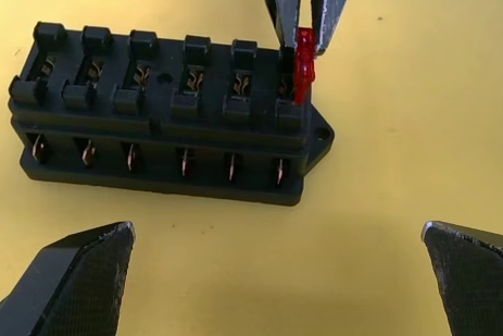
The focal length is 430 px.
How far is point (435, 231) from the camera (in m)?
0.099
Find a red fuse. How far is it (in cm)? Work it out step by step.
Location: (305, 67)
Edges: (304, 27), (304, 99)
Apparent span = 99 - 27 = 72 px
Physical span ≈ 1.9 cm
Distance from the camera = focal length * physical span / apparent span = 430 * 1.9 / 72 = 11.3 cm
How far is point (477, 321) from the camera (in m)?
0.080
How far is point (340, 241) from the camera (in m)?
0.132
